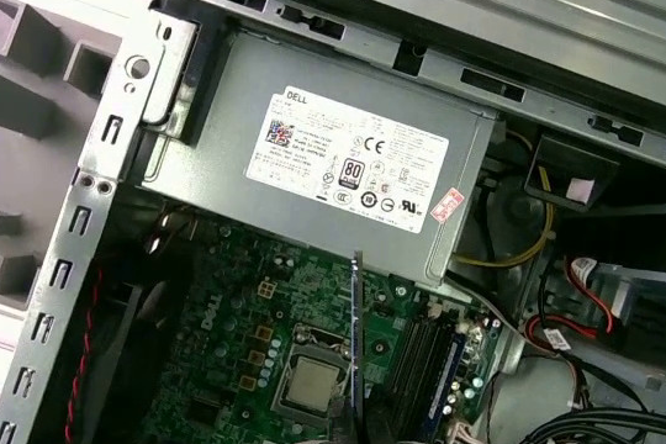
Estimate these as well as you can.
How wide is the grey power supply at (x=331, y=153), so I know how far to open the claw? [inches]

approx. 3 in

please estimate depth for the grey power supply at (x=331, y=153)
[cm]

approx. 21 cm

